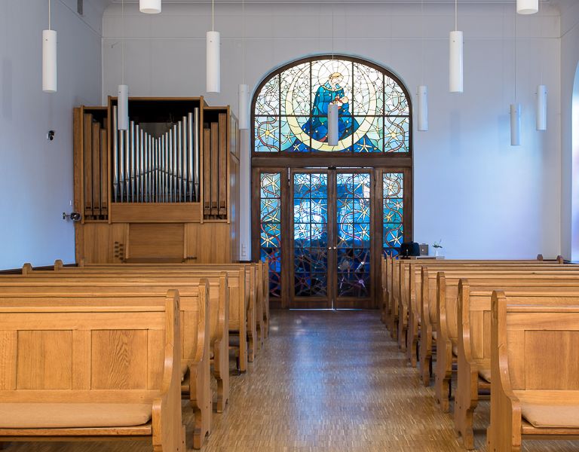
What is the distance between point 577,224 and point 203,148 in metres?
5.43

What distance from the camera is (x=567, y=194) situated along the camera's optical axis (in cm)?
997

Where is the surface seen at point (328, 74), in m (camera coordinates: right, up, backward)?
(0.60, 2.34, -10.53)

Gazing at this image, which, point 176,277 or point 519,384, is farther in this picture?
point 176,277

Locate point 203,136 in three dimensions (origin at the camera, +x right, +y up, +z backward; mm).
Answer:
(-1114, 1153, -8812)

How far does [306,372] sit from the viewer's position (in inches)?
219

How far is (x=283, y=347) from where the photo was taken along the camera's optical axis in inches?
269

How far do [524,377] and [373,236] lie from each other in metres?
7.47

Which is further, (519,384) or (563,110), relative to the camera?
(563,110)

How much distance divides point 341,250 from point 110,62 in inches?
176

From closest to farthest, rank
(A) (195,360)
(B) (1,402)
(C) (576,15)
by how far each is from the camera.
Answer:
(B) (1,402) → (A) (195,360) → (C) (576,15)

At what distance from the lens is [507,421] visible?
8.86 ft

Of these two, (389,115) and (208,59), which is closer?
(208,59)

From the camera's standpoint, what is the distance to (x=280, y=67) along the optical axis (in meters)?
10.4

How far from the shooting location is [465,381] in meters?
3.62

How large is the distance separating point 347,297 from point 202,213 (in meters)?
2.87

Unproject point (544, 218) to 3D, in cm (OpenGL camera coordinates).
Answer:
(384, 11, -1027)

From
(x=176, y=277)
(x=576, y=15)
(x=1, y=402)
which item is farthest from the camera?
(x=576, y=15)

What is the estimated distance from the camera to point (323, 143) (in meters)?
10.5

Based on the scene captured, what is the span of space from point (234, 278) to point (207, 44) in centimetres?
204

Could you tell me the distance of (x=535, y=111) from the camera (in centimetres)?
977

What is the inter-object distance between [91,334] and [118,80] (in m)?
7.90

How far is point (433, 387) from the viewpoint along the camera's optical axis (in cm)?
500
